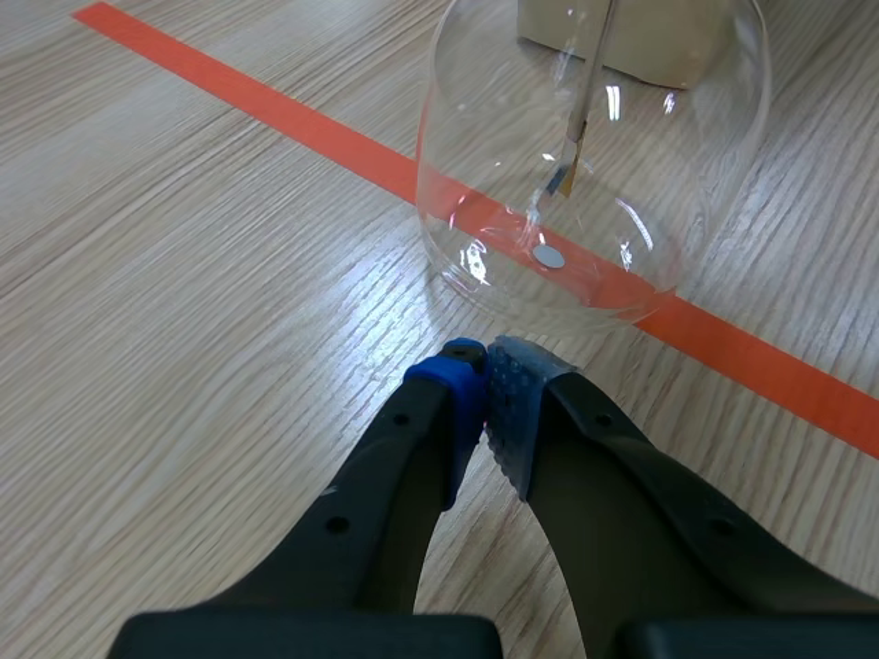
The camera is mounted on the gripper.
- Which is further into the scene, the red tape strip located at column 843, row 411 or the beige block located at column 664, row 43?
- The beige block is farther.
